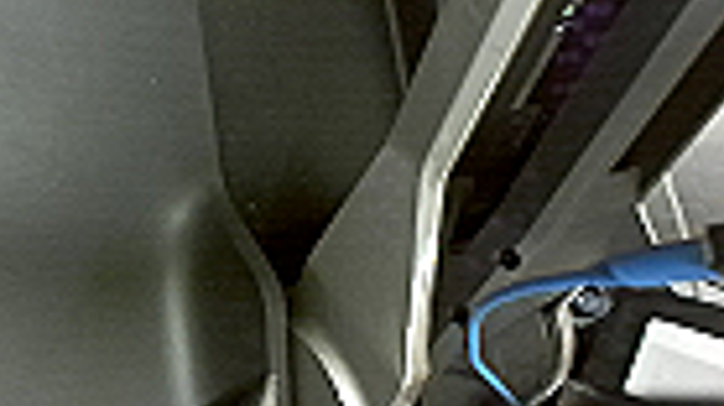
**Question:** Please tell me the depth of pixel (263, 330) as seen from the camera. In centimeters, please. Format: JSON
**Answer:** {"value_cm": 21.5}

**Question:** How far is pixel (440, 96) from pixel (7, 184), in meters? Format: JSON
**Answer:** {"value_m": 0.175}

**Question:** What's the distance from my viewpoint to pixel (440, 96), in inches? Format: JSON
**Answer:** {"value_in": 7.1}

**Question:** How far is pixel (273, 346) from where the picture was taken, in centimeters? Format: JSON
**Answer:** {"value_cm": 21.5}

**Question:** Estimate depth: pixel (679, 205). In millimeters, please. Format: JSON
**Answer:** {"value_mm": 1572}

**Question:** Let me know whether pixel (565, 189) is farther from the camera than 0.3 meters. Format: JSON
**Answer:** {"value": false}

